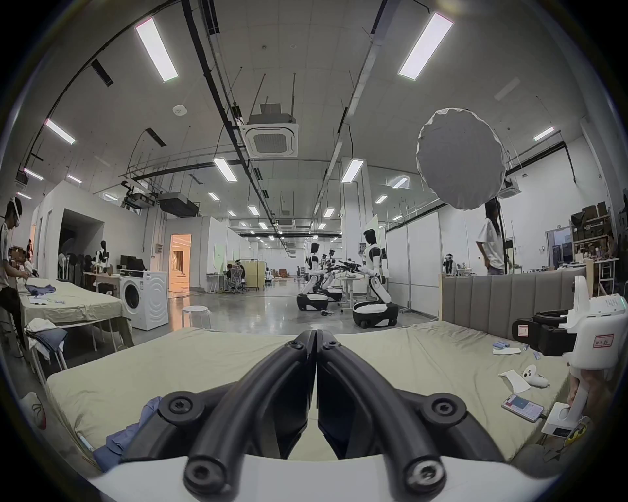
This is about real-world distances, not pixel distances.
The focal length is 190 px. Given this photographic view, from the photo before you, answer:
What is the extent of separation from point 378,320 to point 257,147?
380.3cm

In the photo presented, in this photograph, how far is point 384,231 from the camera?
4781 millimetres

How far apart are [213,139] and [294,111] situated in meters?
2.795

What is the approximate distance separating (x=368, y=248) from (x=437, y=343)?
2209 millimetres

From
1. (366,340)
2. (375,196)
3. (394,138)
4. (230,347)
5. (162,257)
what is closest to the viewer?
(230,347)

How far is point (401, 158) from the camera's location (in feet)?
20.770

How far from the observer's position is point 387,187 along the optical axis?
7.829 m

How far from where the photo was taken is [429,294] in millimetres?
2801

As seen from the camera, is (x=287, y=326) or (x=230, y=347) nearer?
(x=230, y=347)

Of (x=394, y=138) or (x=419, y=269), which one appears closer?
(x=419, y=269)

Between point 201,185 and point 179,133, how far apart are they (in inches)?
132.57

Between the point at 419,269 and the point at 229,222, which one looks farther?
the point at 229,222

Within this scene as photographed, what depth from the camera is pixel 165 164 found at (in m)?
5.373

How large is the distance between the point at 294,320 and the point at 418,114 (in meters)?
6.372

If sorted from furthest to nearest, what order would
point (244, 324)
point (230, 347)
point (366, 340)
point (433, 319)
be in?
1. point (244, 324)
2. point (433, 319)
3. point (366, 340)
4. point (230, 347)

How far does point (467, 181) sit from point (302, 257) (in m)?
7.500

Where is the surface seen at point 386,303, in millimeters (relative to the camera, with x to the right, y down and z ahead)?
(1154, 829, 2743)

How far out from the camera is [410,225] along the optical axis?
135.92 inches

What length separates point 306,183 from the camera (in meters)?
8.038

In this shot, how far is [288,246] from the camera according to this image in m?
8.418

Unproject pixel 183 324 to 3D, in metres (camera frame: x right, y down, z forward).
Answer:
(-1.536, 0.858, 1.735)

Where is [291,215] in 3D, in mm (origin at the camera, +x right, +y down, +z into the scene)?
(-1123, -1844, 9196)

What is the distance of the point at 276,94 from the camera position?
361.8cm
